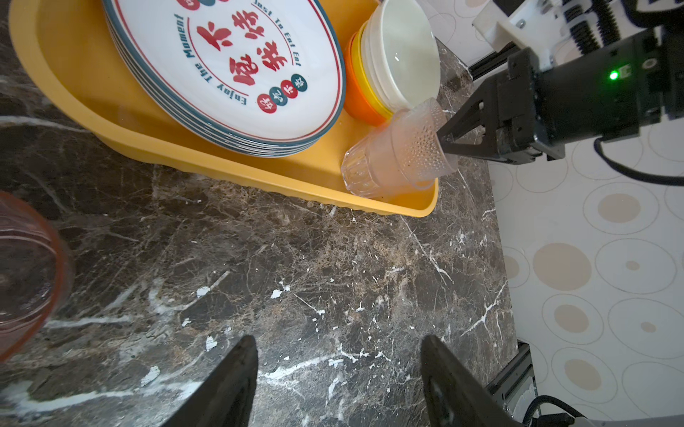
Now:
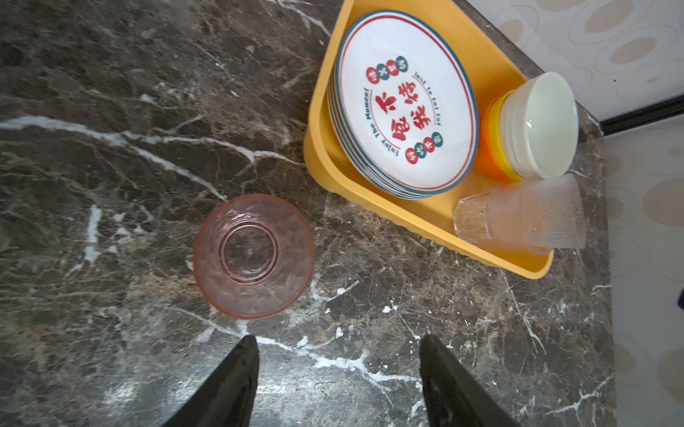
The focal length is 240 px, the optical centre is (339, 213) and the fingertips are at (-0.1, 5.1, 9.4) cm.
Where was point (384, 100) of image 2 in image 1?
[213, 32]
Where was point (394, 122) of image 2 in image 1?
[234, 61]
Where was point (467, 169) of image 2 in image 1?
[338, 111]
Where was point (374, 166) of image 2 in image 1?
[210, 122]
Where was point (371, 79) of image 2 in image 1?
[185, 4]
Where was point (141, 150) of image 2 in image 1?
out of view
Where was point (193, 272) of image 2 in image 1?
out of view
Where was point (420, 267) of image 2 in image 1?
[312, 234]
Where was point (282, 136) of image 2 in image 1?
[40, 91]
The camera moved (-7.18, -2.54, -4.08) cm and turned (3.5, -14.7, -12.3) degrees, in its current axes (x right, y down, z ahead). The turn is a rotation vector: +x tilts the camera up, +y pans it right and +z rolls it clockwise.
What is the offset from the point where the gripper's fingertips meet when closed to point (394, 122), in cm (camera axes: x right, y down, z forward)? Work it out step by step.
Match in image 1: (234, 61)
Lens distortion: small
Corrected for the turn = (234, 61) rotated by (-3.5, 14.7, 12.3) degrees = (332, 78)
Shift in x = 332 - 394 = -62 px
Pixels from centre = 332 - 339 = -7 px
Depth = (focal length * move right - pixels from centre * move ahead) / shift = (240 * (-7.18) - (-7) * (-4.08)) / (-62) = (-1723.2 - 28.56) / (-62) = -1751.76 / (-62) = 28.3 cm
Right of the camera ≈ 6.5 cm
Down from the camera ≈ -10.1 cm
From the fingertips = (right, down, depth) - fingertips = (6.5, -10.1, 28.3) - (-0.1, 5.1, 9.4) = (6.6, -15.2, 18.9) cm
Would closing now pinch that exact spot? no
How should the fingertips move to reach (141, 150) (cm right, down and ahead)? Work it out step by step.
Match in image 1: out of view, so can't triangulate
Depth ≈ 19.5 cm
Right of the camera ≈ -16.0 cm
Down from the camera ≈ -4.8 cm
From the fingertips = (right, down, depth) - fingertips = (-16.0, -4.8, 19.5) - (-0.1, 5.1, 9.4) = (-15.9, -9.9, 10.1) cm
Would closing now pinch that exact spot? no
